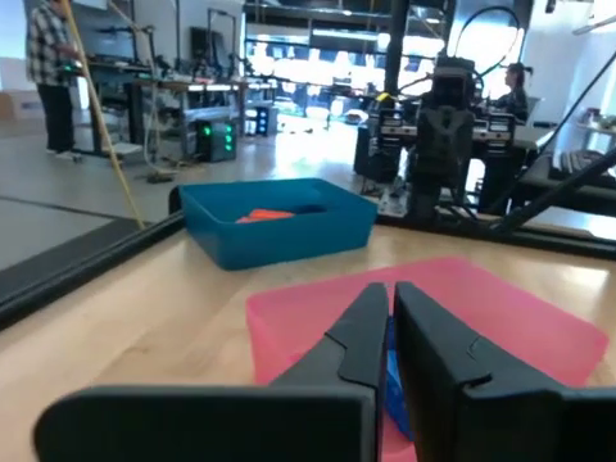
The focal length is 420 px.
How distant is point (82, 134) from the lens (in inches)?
183.48

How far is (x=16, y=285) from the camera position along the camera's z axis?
2.098m

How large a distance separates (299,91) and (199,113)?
46.17 inches

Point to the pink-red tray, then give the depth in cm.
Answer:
(553, 336), 35.5 cm

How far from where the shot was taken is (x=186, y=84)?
4500 millimetres

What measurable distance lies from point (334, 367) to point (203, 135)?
196.74 inches

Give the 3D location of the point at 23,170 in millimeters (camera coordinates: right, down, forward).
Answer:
(-2531, -545, 3986)

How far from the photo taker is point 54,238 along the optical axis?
2.669 meters

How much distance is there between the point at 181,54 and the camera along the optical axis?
4.876 meters

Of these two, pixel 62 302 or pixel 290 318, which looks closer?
pixel 290 318

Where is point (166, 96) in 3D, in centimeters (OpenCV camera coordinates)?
(-154.1, -147.3, 475.0)

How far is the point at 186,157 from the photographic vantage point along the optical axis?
4816 millimetres

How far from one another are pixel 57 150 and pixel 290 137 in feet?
8.254

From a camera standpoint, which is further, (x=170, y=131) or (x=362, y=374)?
(x=170, y=131)

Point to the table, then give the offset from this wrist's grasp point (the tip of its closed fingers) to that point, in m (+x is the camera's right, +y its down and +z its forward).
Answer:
(91, 353), offset (-0.203, 0.084, 0.262)

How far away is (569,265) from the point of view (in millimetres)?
626

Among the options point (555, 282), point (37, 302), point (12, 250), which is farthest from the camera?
point (12, 250)

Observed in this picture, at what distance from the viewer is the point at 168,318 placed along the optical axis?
427 mm

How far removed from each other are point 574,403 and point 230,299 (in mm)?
454
